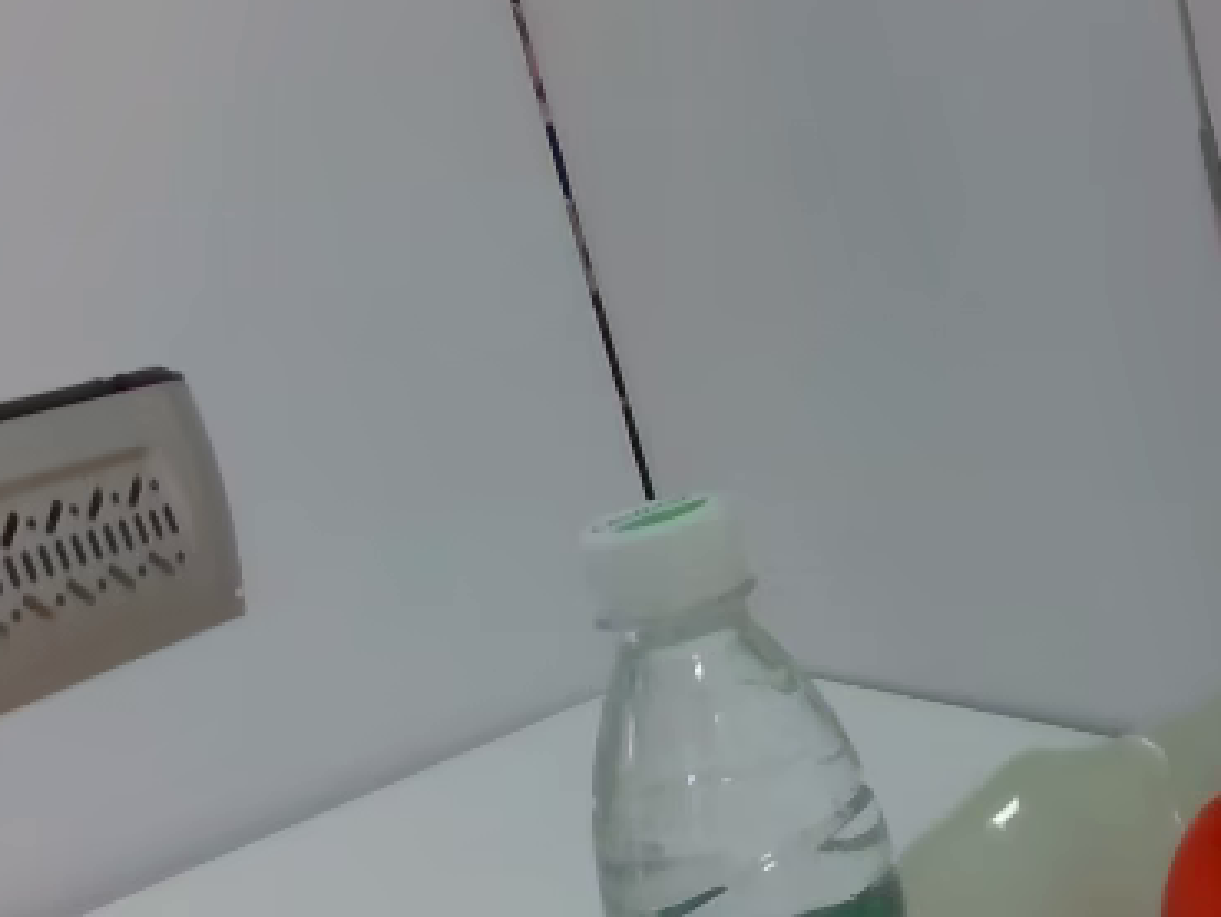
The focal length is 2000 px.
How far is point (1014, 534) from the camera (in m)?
0.744
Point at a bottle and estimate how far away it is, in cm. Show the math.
Position in the image: (746, 862)
Endpoints: (610, 916), (890, 850)
Apparent size = sqrt((890 - 610)^2 + (916 - 850)^2) = 288 px
Actual size: about 5.7 cm
Depth = focal length * actual size / apparent size = 2000 * 5.7 / 288 = 39.6 cm
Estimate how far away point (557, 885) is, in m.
0.724
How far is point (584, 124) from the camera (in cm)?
89.9
